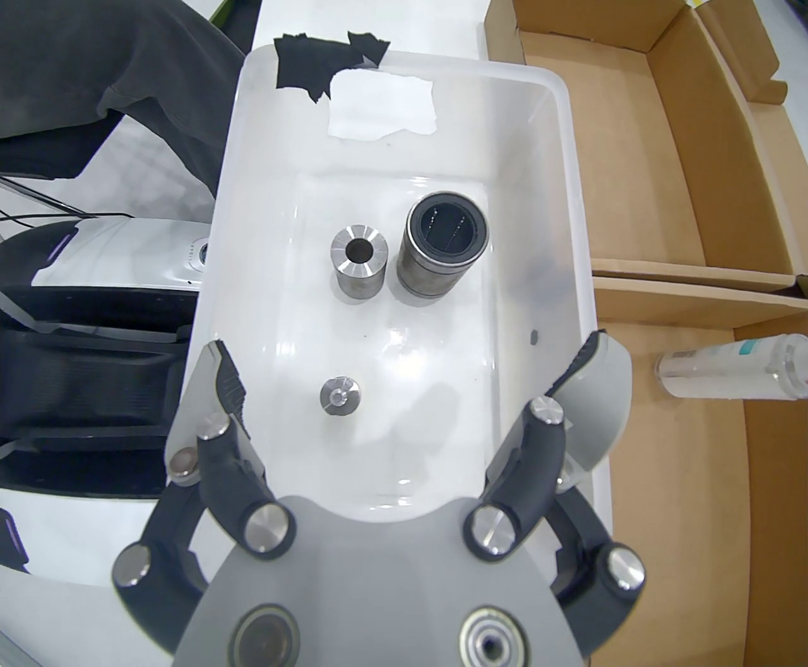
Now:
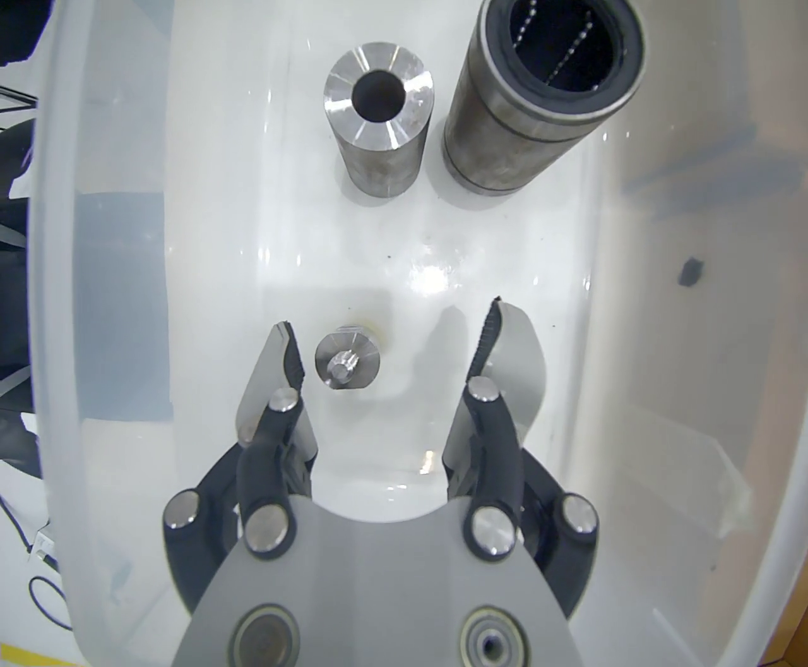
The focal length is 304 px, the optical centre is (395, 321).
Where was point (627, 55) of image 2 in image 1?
[478, 234]
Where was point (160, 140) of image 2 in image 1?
[213, 261]
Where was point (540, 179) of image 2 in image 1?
[457, 288]
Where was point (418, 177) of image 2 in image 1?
[382, 288]
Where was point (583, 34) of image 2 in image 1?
[460, 224]
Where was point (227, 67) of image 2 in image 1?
[266, 223]
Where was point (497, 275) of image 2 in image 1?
[436, 347]
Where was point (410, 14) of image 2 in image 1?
[377, 198]
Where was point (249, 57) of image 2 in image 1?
[280, 217]
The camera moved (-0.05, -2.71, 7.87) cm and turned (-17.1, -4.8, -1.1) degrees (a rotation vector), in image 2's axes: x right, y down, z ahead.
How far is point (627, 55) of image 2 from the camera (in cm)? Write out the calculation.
In image 1: (478, 234)
Lens distortion: too large to triangulate
Depth by eye ≈ 8.0 cm
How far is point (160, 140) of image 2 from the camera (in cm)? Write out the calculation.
In image 1: (213, 261)
Lens distortion: too large to triangulate
Depth by eye ≈ 16.2 cm
